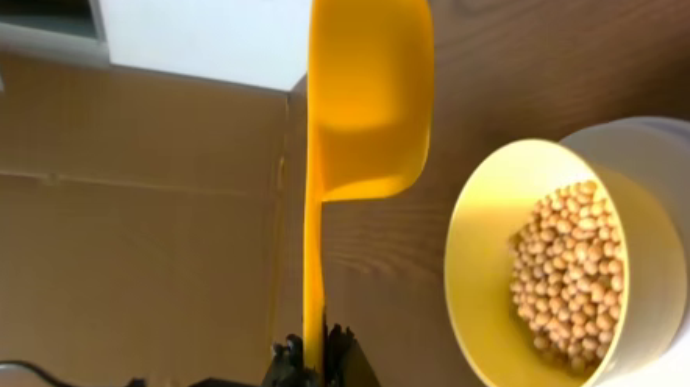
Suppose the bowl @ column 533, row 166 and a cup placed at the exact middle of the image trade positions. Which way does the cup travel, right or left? Right.
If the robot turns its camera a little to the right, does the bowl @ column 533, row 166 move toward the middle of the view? Yes.
